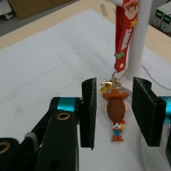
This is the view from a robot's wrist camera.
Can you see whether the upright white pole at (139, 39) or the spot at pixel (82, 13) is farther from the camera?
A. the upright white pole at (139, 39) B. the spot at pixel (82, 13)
B. the spot at pixel (82, 13)
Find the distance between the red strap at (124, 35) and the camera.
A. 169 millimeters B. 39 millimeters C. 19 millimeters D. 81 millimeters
A. 169 millimeters
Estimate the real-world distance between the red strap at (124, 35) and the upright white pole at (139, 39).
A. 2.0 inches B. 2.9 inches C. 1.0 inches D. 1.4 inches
C. 1.0 inches
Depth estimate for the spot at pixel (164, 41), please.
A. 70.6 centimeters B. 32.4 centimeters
B. 32.4 centimeters
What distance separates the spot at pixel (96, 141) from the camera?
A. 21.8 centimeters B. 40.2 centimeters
A. 21.8 centimeters
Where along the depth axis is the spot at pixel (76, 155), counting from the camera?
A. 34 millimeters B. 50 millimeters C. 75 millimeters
B. 50 millimeters
